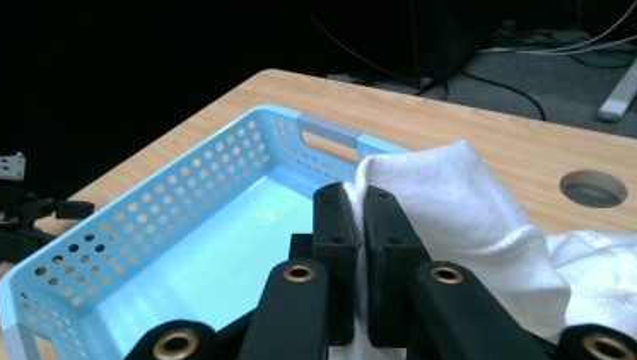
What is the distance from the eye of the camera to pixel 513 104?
144.6 cm

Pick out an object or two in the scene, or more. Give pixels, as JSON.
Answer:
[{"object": "cloth", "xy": [468, 197]}]

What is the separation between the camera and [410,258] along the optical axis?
75 mm

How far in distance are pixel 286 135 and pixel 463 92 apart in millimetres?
1375

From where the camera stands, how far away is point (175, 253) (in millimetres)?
387

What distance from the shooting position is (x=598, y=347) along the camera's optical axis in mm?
53

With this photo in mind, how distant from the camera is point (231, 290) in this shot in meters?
0.338

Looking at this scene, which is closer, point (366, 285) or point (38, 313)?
point (366, 285)

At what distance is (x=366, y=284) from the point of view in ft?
0.276

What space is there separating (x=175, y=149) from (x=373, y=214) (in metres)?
0.520

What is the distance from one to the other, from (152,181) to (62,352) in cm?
15.7

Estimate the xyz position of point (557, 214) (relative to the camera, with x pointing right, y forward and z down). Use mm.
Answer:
(208, 321, 30)

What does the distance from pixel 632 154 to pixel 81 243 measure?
518mm

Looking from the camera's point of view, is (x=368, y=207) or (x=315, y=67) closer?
(x=368, y=207)

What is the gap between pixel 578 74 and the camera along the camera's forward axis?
4.936 ft

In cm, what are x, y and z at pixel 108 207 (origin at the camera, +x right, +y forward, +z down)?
(-19.2, 33.6, 2.5)

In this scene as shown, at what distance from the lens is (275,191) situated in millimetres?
425

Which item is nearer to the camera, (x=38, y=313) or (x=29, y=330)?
(x=29, y=330)
